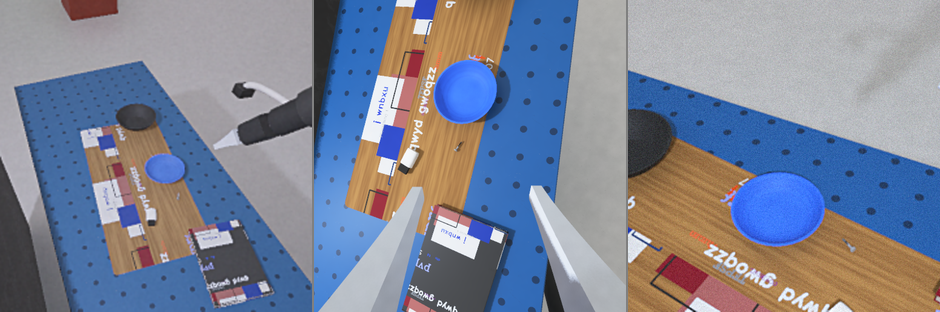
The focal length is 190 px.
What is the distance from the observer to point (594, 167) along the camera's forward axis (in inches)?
43.84

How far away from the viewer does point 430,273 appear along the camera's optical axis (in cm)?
34.4

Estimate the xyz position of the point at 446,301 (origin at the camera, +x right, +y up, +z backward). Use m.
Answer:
(-0.042, -0.260, -0.332)

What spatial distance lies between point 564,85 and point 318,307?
682mm

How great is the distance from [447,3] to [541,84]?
10.58 inches

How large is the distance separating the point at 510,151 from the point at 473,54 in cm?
20.9

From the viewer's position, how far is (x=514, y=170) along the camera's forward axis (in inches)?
13.41

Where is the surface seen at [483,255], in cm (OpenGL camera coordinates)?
(2.4, -17.3, -32.5)

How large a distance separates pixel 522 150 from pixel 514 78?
5.39 inches

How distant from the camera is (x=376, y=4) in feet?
1.489

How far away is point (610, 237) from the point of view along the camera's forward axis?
105.8cm

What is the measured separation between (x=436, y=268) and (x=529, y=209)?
0.200 metres

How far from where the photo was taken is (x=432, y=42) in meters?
0.407

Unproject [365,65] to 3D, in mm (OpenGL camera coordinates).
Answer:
(-240, 208, -444)

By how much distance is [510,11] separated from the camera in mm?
373

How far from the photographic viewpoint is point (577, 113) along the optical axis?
1.167 meters

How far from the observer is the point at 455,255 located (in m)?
0.337
